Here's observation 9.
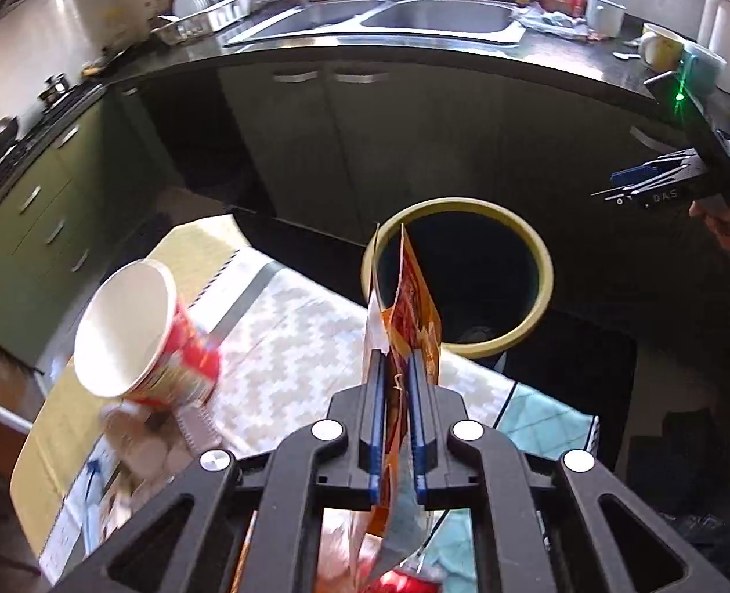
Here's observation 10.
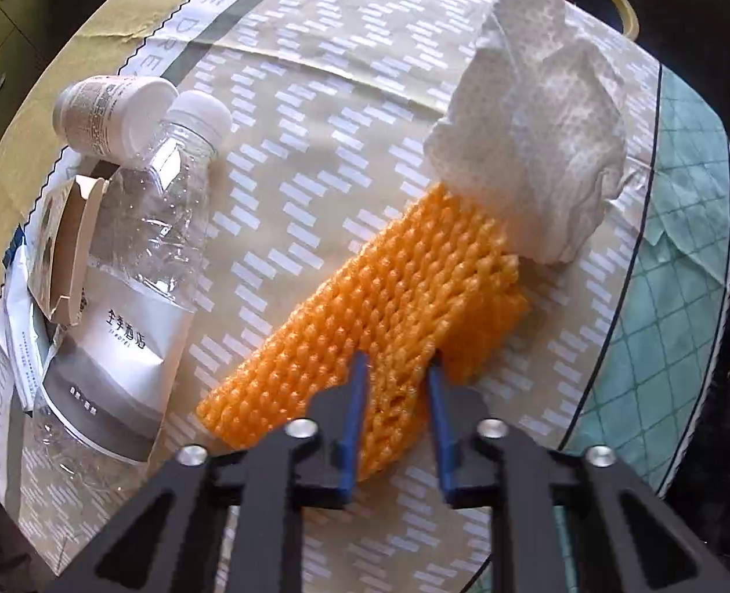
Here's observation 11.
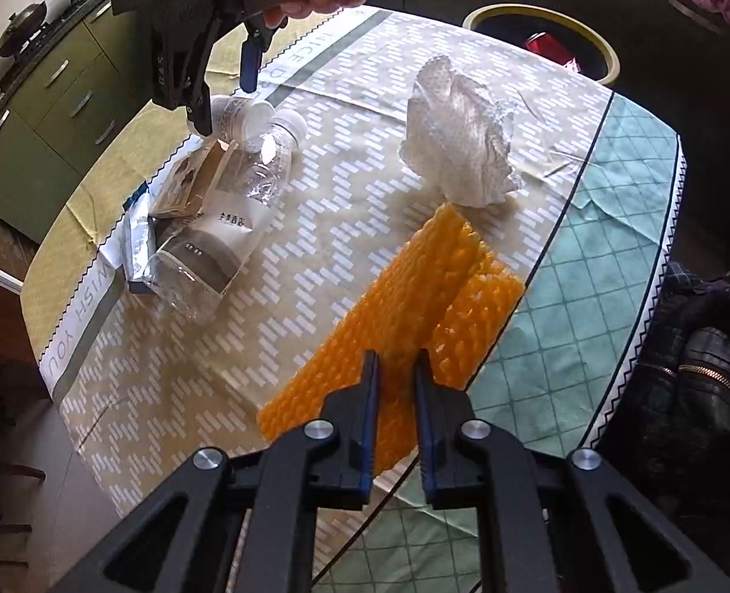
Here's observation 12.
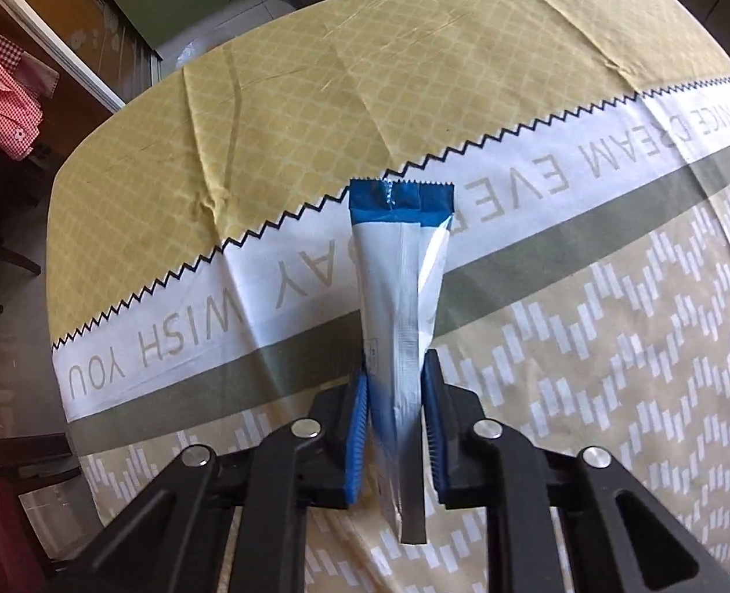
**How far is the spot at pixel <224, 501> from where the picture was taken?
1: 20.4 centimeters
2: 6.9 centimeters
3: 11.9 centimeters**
2

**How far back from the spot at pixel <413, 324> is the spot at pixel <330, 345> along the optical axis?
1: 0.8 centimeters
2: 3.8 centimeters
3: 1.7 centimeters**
2

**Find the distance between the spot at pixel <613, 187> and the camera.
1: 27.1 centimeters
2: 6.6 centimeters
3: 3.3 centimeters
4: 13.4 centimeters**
4

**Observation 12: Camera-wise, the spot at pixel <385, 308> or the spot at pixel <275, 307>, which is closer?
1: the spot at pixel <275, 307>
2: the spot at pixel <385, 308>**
2

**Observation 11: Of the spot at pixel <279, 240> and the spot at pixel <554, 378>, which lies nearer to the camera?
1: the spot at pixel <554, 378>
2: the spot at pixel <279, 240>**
1

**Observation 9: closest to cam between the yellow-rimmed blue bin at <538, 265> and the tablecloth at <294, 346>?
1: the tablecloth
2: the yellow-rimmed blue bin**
1

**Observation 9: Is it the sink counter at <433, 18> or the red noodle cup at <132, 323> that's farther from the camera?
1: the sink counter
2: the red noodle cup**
1

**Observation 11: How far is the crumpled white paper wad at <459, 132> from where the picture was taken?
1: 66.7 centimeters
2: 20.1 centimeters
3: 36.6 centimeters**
2

